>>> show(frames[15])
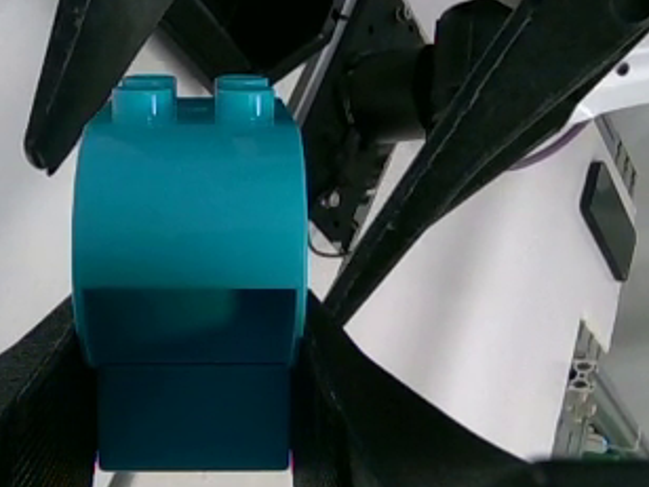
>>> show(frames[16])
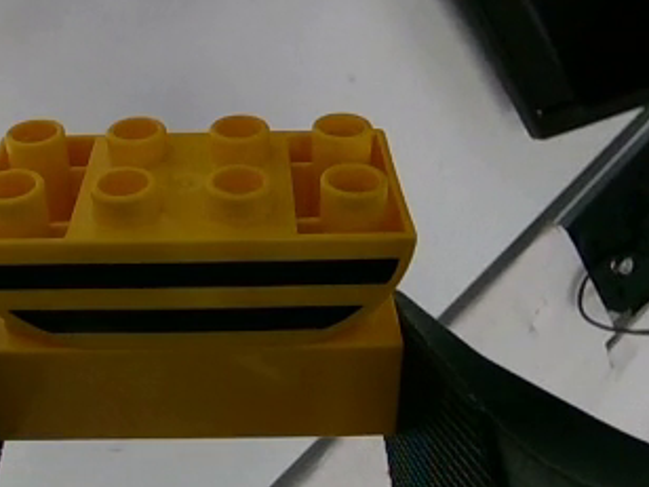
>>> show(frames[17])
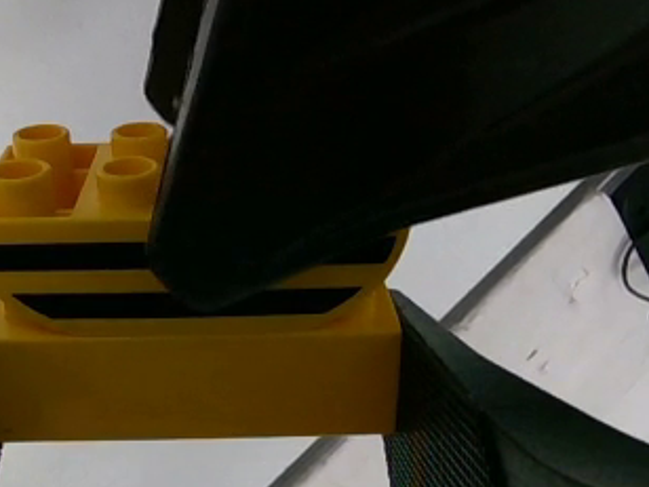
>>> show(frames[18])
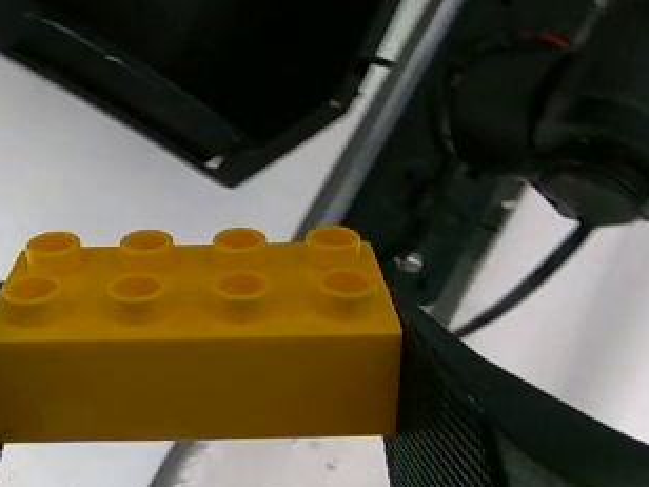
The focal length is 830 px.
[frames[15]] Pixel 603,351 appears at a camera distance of 99.4 cm.
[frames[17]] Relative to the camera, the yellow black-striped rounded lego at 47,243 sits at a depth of 10.6 cm.
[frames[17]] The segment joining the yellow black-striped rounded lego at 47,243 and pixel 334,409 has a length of 5.0 cm.
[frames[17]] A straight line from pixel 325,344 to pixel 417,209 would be 3.1 cm long.
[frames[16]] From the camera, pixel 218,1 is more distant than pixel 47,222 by 23.4 cm.
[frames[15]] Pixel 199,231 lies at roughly 10.6 cm from the camera.
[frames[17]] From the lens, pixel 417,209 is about 9.9 cm away.
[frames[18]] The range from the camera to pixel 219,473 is 38.3 cm.
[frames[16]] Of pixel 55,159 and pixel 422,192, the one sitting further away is pixel 422,192.
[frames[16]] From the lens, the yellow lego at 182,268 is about 10.7 cm away.
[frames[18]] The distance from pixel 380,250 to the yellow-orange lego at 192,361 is 28.5 cm.
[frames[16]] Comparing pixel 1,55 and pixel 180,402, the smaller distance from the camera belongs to pixel 180,402.
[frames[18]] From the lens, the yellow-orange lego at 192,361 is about 11.8 cm away.
